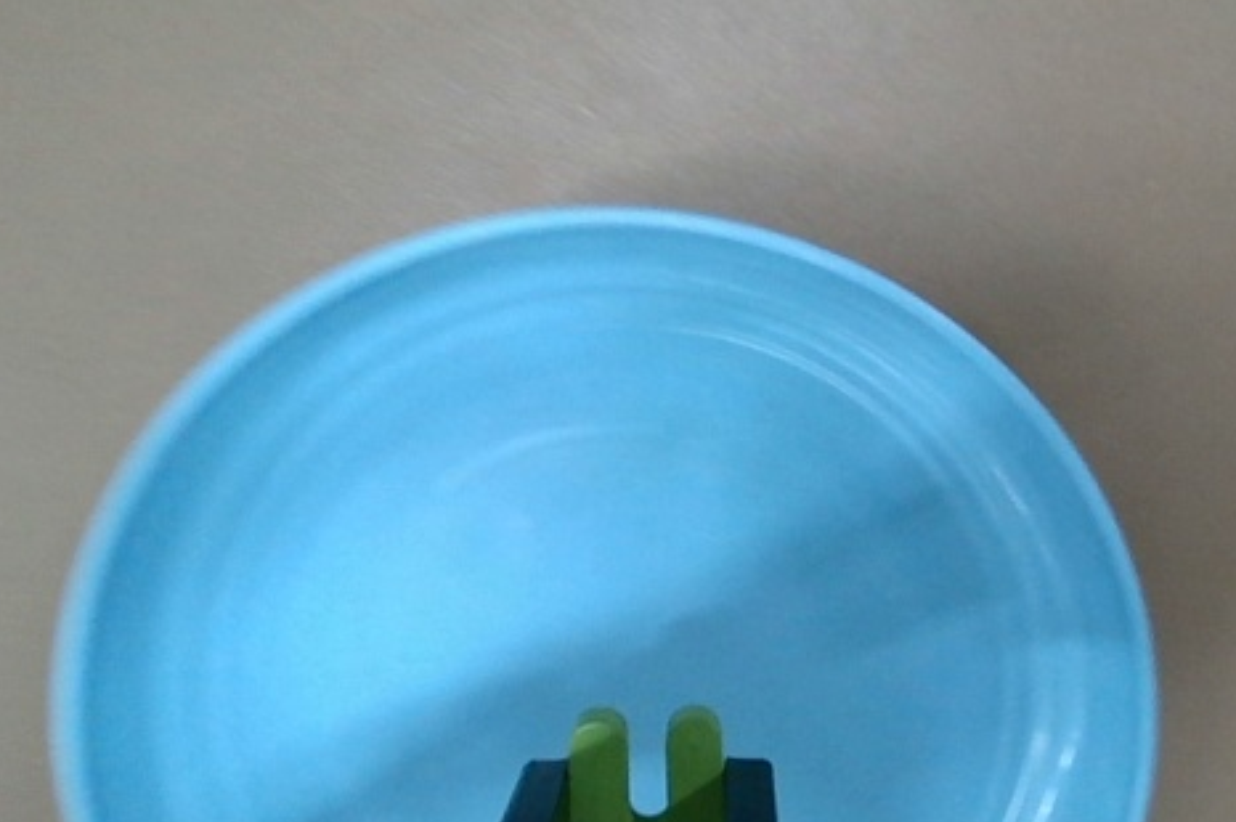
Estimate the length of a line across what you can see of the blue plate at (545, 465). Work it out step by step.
Actual size ~ 18.6 cm
Opposite edges: (72, 584), (1133, 578)
Size in the image = sqrt((1133 - 72)**2 + (584 - 578)**2) = 1061 px
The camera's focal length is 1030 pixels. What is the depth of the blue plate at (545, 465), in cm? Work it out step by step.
Depth = focal length * actual size / size in the image = 1030 * 18.6 / 1061 = 18.1 cm
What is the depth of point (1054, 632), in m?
0.193
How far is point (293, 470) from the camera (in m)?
0.188
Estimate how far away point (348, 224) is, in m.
0.191
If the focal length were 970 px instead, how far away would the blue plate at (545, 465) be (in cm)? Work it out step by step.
Depth = focal length * actual size / size in the image = 970 * 18.6 / 1061 = 17.0 cm
